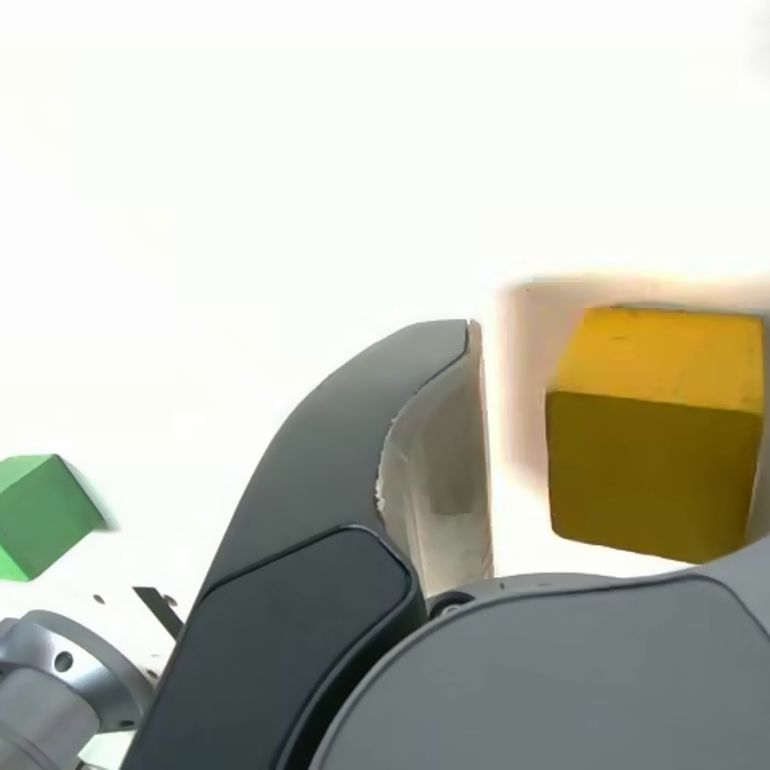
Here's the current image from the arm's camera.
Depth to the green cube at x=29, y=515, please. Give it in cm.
It's 27.0 cm away.

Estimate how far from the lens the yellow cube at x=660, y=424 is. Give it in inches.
It's roughly 4.5 in from the lens.

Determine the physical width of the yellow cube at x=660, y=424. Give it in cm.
I'd say 3.8 cm.

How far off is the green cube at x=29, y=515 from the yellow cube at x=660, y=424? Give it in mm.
Close to 281 mm.

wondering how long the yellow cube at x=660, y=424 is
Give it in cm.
It comes to about 5.5 cm.

